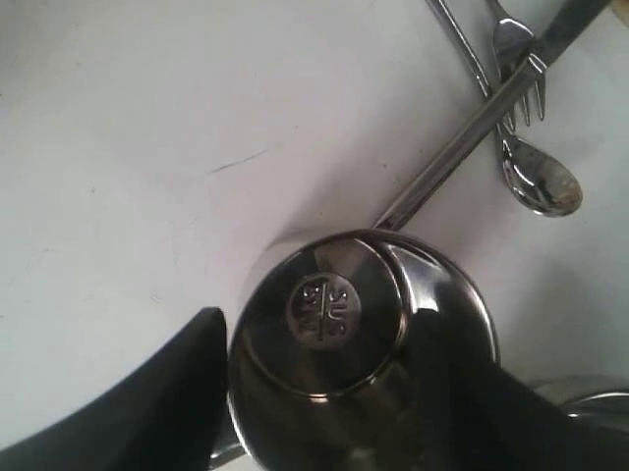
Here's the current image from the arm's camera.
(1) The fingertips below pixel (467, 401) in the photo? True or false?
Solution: False.
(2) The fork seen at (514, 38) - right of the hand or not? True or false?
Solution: true
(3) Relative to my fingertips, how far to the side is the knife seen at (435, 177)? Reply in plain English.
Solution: The left-right offset of the knife seen at (435, 177) with respect to the end effector is 5.6 centimetres right.
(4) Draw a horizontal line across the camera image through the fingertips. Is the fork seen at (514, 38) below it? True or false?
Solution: False.
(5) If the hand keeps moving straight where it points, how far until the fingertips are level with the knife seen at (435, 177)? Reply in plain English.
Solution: The gripper's remaining advance to be level with the knife seen at (435, 177) is 11.9 centimetres.
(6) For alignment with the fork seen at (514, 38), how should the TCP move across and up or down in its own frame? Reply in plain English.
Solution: The alignment correction needed for the fork seen at (514, 38) in the tool frame is 9.4 centimetres right and 6.8 centimetres up.
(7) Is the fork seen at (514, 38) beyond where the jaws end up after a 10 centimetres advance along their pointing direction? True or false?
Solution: true
